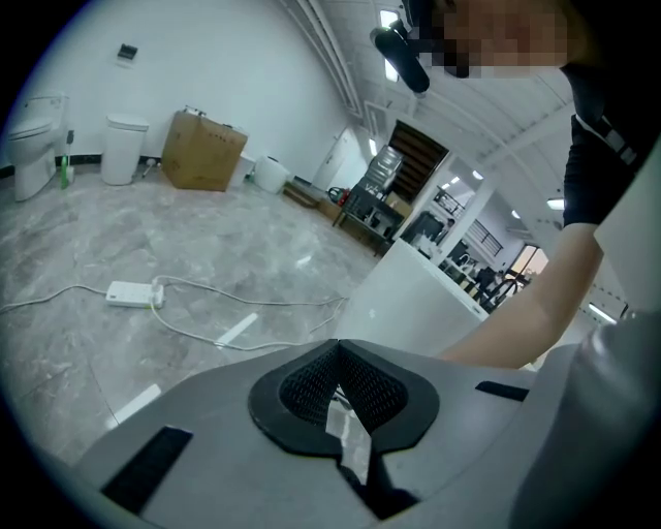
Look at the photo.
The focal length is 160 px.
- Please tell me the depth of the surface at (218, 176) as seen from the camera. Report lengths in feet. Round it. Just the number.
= 4
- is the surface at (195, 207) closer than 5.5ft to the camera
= Yes.
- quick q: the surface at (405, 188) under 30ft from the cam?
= Yes.
